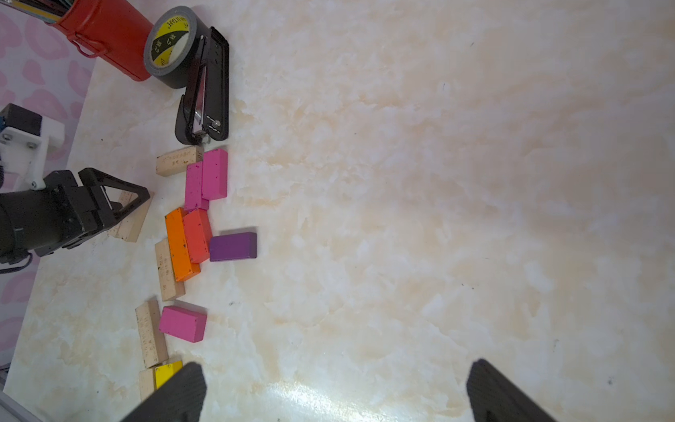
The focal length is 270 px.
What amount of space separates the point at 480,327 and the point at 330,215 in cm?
17.4

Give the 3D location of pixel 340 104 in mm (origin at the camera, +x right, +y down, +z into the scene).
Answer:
(3, -117, 326)

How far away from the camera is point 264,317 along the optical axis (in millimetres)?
303

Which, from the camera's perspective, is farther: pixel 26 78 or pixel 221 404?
pixel 26 78

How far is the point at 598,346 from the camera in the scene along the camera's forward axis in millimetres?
209

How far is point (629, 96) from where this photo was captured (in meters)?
0.236

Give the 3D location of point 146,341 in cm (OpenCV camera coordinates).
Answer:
(-24.6, 15.7, 33.4)

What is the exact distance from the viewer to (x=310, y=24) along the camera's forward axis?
0.365 metres

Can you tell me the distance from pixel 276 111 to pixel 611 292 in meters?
0.372

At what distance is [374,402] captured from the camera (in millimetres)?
250

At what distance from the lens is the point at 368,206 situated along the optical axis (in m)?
0.290

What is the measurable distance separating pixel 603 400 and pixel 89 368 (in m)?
0.597

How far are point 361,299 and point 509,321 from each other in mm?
129

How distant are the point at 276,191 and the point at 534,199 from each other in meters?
0.263

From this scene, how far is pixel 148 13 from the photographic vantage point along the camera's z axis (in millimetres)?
496

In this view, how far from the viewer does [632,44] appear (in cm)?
24.3

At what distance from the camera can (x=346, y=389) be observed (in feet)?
0.853

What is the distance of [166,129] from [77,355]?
0.349 metres

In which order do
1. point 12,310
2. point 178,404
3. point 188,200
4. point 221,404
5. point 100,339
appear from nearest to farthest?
1. point 178,404
2. point 221,404
3. point 188,200
4. point 100,339
5. point 12,310

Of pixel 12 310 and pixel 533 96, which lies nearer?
pixel 533 96

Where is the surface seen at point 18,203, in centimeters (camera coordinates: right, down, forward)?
(-31.0, -0.6, 25.4)

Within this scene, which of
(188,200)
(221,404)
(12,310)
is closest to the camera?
(221,404)

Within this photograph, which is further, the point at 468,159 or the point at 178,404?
the point at 468,159
